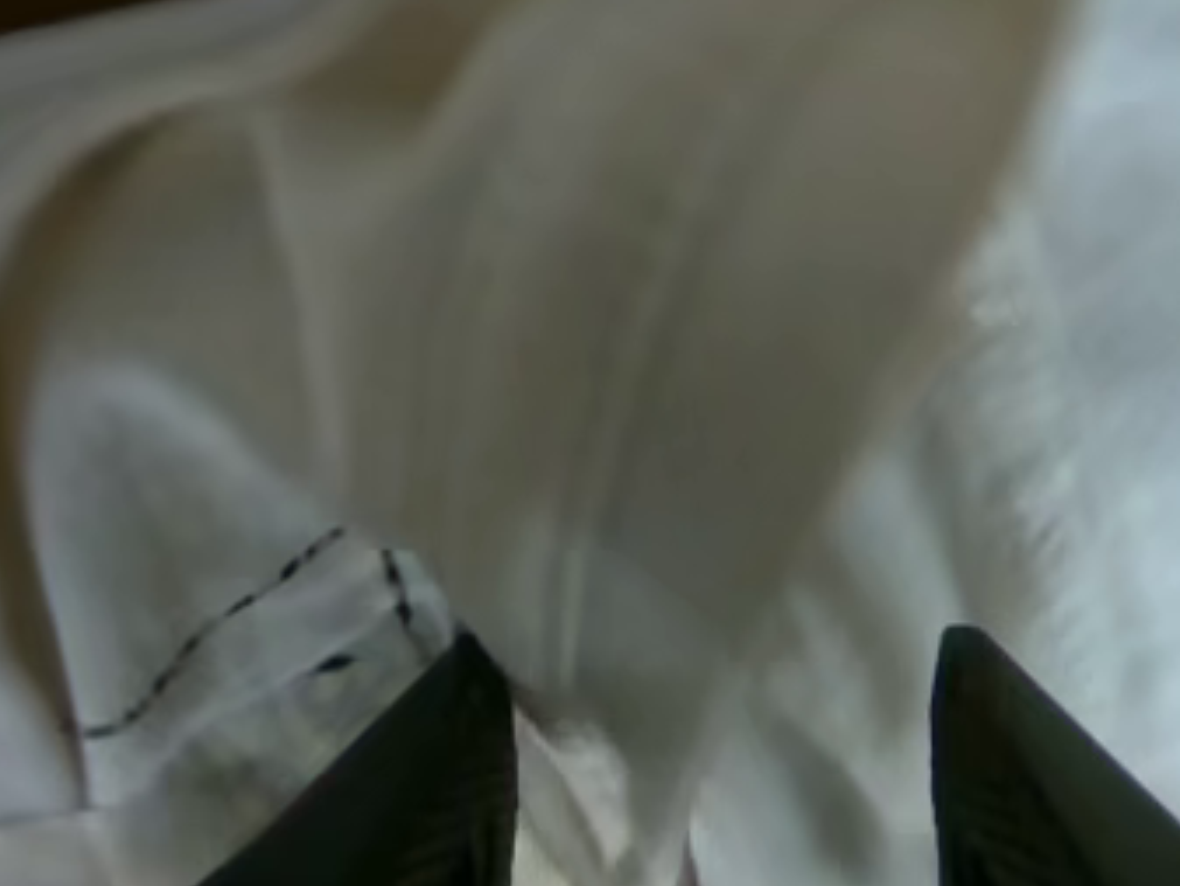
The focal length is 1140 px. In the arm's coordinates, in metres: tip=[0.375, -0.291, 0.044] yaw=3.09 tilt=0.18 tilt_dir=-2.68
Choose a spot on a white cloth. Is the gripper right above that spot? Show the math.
White cloth: pixel (695, 250)
Spot straight below the gripper: (662, 413)
Error right in the image ≈ 0.002 m
Error up in the image ≈ 0.027 m
Image right, in the arm's axes = (cos(yaw), sin(yaw)) = (cos(3.09), sin(3.09)) = (-0.999, 0.052)
Image up, in the arm's axes = (-sin(yaw), cos(yaw)) = (-0.052, -0.999)
Move = error right × image right + error up × image up = 0.002 × (-0.999, 0.052) + 0.027 × (-0.052, -0.999) = (-0.003, -0.027) m
Target = tip + move = (0.375, -0.291) + (-0.003, -0.027) = (0.372, -0.318) m
Length of the move = √((-0.003)² + (-0.027)²) = 0.027 m
Lined up (within 0.02 m)? 0.027 ≥ 0.02, so no
